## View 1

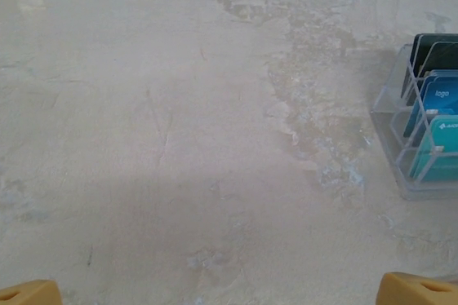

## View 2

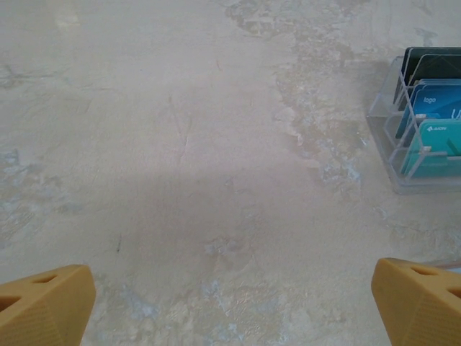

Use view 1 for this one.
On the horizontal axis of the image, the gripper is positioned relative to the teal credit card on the left.
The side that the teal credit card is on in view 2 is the right.
